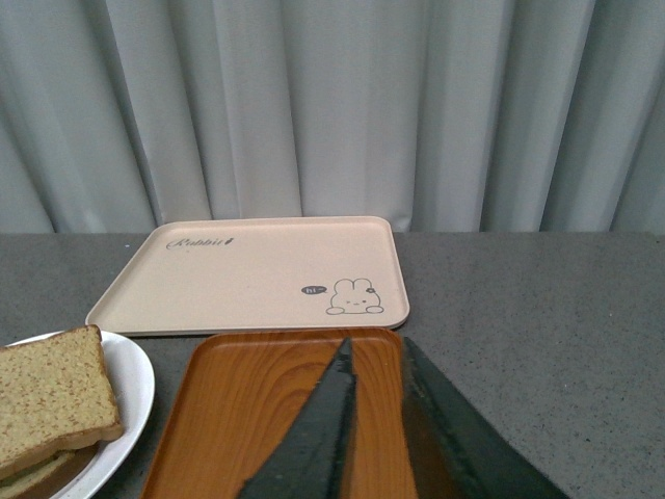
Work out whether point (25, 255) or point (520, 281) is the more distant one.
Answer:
point (25, 255)
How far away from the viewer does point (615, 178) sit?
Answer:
~60.4 centimeters
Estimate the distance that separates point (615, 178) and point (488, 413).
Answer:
~44.5 centimeters
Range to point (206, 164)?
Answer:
~63.4 centimeters
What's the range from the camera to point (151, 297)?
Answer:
~52.4 centimeters
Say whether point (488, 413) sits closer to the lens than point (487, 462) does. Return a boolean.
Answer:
false
